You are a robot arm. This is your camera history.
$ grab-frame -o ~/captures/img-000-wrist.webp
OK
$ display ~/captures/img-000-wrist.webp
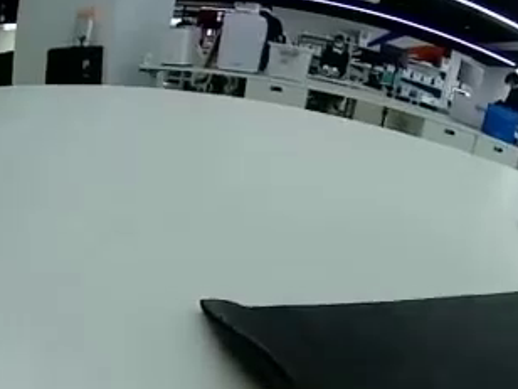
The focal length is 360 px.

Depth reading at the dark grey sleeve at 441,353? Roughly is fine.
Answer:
155 mm
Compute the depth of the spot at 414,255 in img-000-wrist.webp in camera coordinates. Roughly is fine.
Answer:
260 mm
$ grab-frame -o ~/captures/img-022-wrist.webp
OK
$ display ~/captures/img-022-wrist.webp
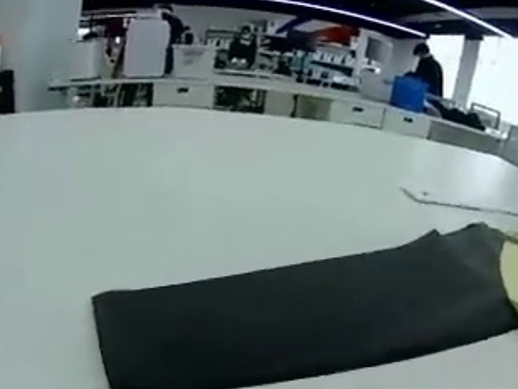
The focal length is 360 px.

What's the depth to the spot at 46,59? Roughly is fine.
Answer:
2139 mm
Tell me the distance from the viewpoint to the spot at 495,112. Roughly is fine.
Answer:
3890 mm
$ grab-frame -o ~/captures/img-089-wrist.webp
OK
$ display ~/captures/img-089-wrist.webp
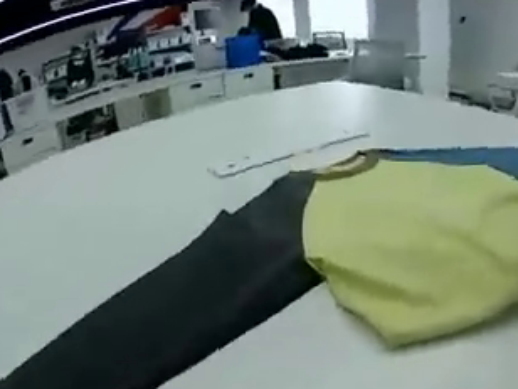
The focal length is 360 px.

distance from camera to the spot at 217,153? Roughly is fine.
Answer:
622 mm
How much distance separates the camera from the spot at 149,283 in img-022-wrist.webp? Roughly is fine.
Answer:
235 mm
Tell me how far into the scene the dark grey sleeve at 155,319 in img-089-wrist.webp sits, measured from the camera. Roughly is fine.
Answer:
259 mm
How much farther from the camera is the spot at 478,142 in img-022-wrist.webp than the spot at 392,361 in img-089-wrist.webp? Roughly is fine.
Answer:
2460 mm
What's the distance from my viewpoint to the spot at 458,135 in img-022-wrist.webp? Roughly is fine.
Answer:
2678 mm
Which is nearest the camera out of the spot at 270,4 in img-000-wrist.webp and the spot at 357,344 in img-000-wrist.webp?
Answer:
the spot at 357,344 in img-000-wrist.webp
